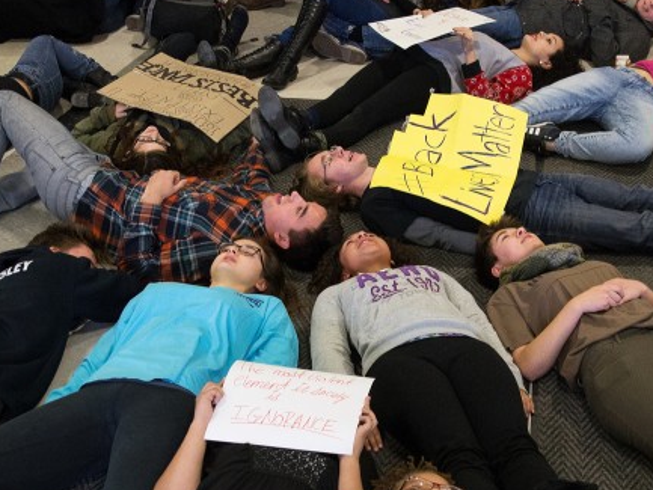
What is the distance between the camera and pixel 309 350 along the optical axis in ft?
8.86

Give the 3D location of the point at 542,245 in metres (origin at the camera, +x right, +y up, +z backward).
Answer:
(0.65, 0.00, -2.98)

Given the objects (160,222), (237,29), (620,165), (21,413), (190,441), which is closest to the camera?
(190,441)

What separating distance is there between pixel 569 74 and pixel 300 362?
2101mm

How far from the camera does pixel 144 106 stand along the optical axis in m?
3.76

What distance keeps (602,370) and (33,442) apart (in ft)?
4.40

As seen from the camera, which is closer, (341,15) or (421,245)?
(421,245)

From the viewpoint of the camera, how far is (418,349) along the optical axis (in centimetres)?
240

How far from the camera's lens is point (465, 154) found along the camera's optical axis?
3324 millimetres

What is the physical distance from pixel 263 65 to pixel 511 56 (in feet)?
3.52

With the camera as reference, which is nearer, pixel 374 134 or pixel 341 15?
pixel 374 134

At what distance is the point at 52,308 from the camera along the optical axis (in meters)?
2.67

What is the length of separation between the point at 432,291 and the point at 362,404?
61cm

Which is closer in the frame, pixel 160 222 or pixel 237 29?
pixel 160 222

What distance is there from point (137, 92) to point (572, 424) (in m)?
2.15

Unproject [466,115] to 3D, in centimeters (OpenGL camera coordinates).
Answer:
(49, 44, -348)

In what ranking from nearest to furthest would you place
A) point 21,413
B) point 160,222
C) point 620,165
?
1. point 21,413
2. point 160,222
3. point 620,165

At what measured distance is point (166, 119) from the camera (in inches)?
148

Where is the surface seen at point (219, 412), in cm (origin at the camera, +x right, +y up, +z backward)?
(-22, -35, -206)

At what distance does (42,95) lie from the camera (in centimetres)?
402

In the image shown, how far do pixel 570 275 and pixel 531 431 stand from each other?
485 mm

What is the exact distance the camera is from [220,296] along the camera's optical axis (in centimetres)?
252

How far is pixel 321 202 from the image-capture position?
10.7 ft
